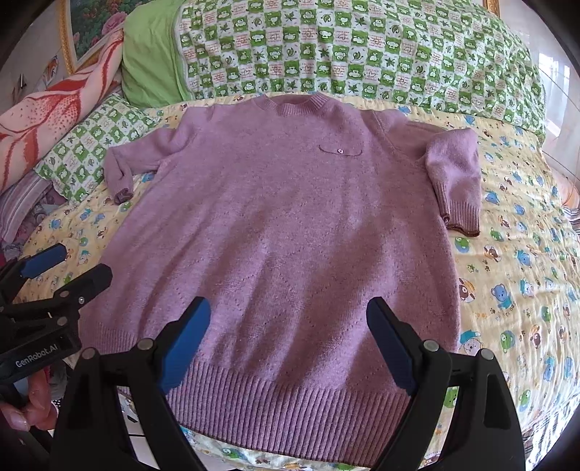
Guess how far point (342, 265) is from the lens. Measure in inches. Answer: Estimated at 8.7 in.
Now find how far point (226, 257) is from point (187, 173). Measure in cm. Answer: Around 20.2 cm, point to point.
